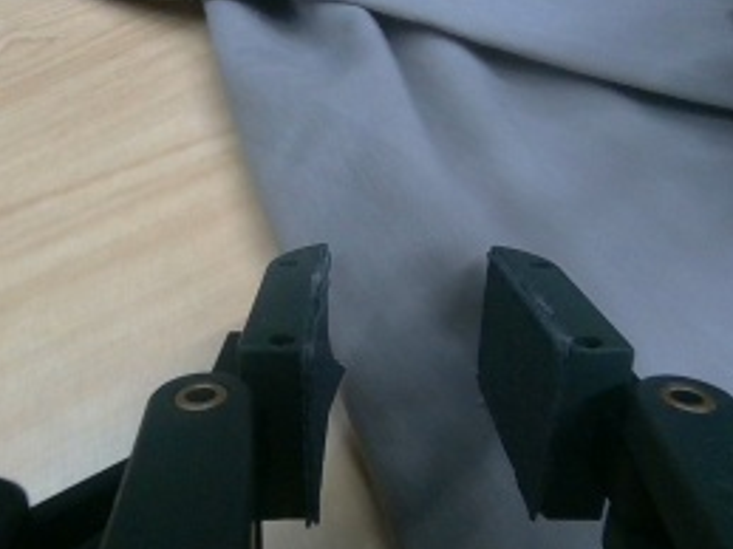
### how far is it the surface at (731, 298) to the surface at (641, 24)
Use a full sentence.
A straight line from the surface at (731, 298) to the surface at (641, 24) would be 91 mm long.

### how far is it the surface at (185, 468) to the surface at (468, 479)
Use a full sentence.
A straight line from the surface at (185, 468) to the surface at (468, 479) would be 51 mm long.

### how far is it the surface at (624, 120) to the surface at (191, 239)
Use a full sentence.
A straight line from the surface at (624, 120) to the surface at (191, 239) would be 115 mm long.

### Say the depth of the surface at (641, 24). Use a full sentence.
The picture puts the surface at (641, 24) at a depth of 173 mm.

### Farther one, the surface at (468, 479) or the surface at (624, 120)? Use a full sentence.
Of the two, the surface at (468, 479) and the surface at (624, 120), the farther is the surface at (624, 120).

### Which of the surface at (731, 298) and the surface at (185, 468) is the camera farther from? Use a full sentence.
Of the surface at (731, 298) and the surface at (185, 468), the more distant from the viewpoint is the surface at (731, 298).

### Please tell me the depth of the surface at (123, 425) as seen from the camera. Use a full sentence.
From where the picture was taken, the surface at (123, 425) is about 127 mm away.

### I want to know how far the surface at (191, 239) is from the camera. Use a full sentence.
Seen from the camera, the surface at (191, 239) lies at a depth of 150 mm.

